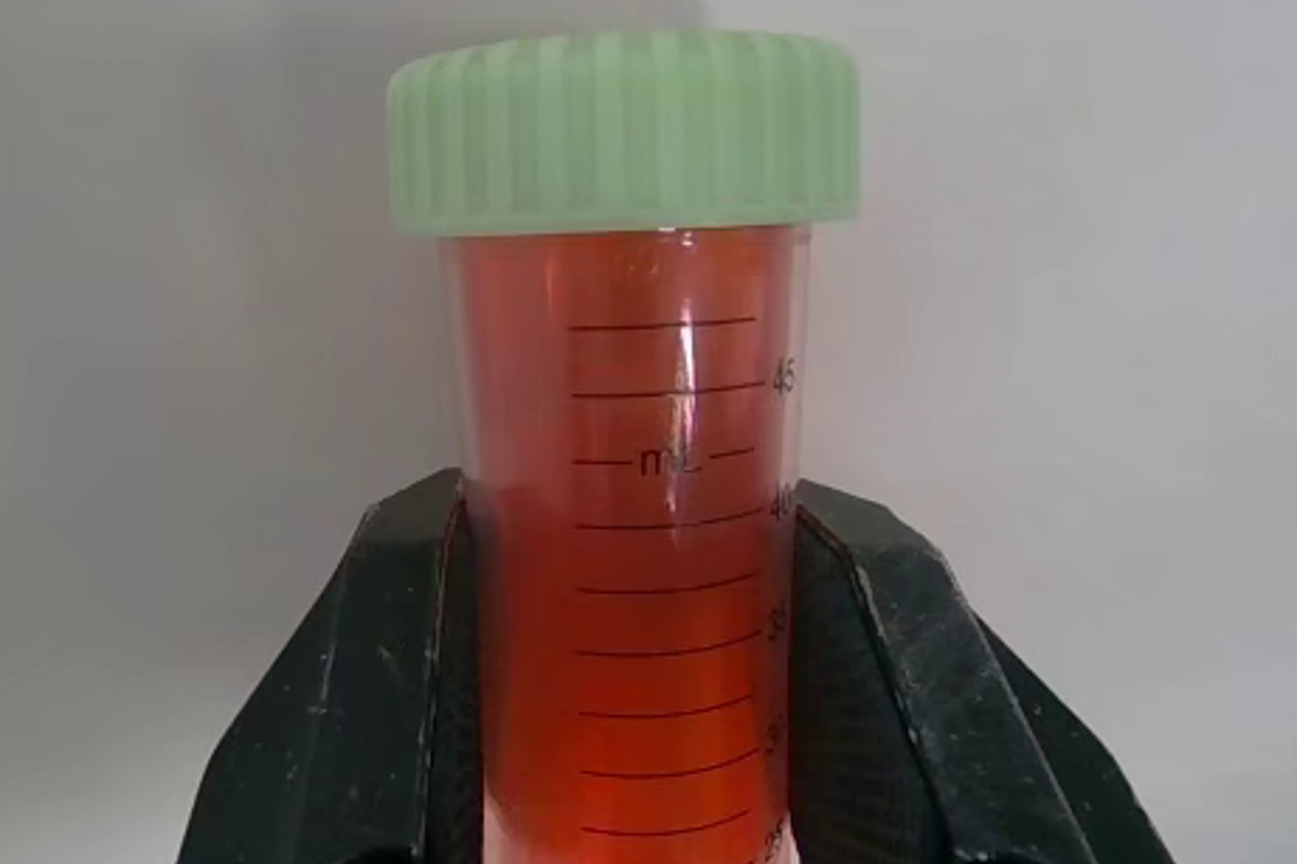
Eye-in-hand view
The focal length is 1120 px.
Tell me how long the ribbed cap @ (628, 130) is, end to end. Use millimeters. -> around 33 millimeters
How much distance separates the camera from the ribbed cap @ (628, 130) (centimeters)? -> It's roughly 7.1 centimeters from the lens.
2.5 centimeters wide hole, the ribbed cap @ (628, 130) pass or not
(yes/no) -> Yes.
